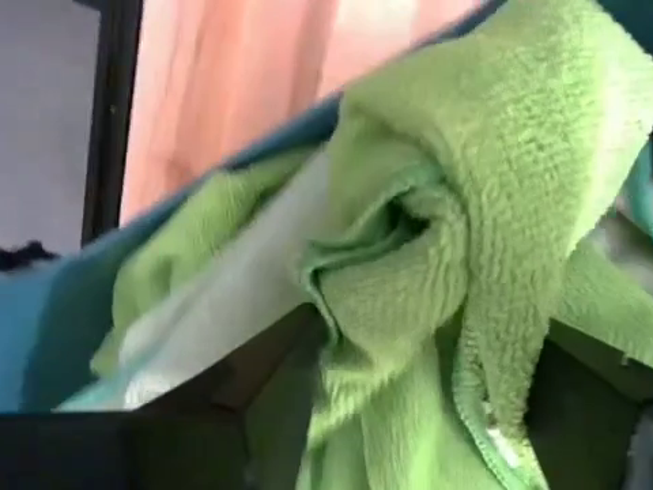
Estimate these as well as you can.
**For the tool to point directly at the bunched green towel at (x=476, y=204), does it move up or down in the camera picture?**
up

**Lateral shift needed to align the end effector with the bunched green towel at (x=476, y=204)? Measure in cm. Just the number. Use signs: + is right.**
+0.8

